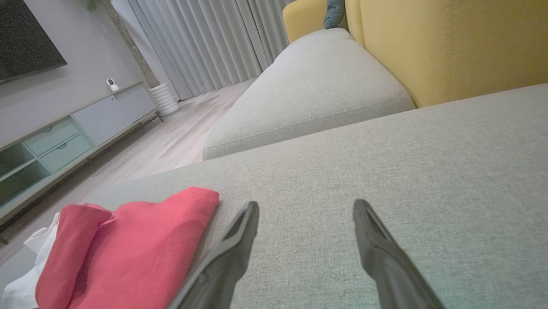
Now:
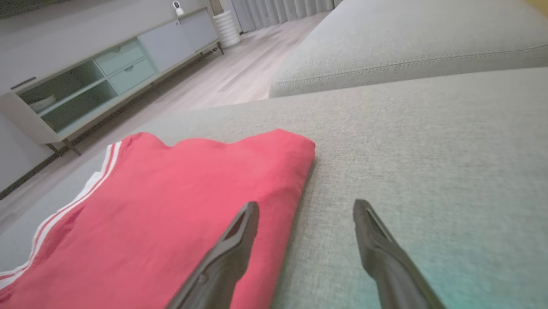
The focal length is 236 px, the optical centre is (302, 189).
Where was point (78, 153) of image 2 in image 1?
[5, 241]
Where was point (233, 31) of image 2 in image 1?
[171, 100]
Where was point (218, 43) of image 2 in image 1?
[156, 112]
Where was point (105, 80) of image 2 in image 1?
[35, 160]
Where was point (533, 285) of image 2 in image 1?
[317, 244]
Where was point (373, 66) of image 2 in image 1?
[279, 127]
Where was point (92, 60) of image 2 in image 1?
[20, 142]
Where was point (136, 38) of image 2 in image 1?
[69, 116]
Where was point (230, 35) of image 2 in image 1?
[168, 104]
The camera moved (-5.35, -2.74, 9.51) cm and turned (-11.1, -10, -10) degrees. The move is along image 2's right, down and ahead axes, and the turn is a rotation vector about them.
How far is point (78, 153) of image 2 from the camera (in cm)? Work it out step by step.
Match in image 1: (5, 241)
Lens distortion: too large to triangulate
Estimated depth ≈ 162.9 cm
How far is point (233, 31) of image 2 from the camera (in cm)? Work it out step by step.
Match in image 1: (171, 100)
Lens distortion: small
Corrected for the turn = (171, 100) rotated by (11.1, 10, 10) degrees = (231, 33)
Disparity in x = 231 - 233 = -2 px, too small to triangulate
Estimated depth ≈ 297.1 cm
